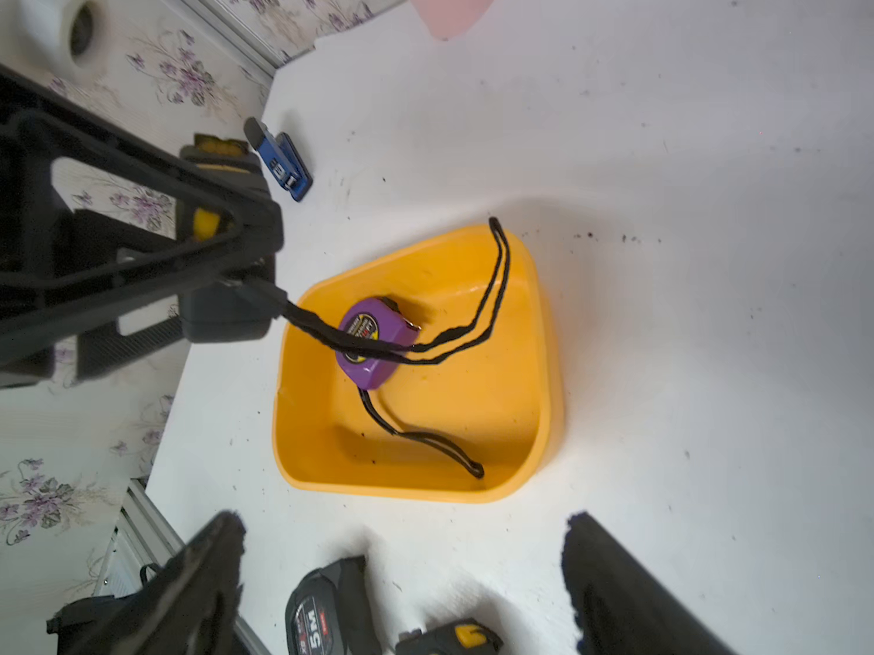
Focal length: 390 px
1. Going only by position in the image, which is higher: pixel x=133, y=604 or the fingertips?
the fingertips
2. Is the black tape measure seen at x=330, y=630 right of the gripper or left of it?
left
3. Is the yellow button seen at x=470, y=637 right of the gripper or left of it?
right
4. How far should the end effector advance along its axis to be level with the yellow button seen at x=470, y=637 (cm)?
6.6cm
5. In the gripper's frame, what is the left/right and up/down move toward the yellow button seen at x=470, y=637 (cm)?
4.4cm right; 17.8cm down
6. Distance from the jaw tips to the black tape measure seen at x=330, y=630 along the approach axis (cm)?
9.6cm
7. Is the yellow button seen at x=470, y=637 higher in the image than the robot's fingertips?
no
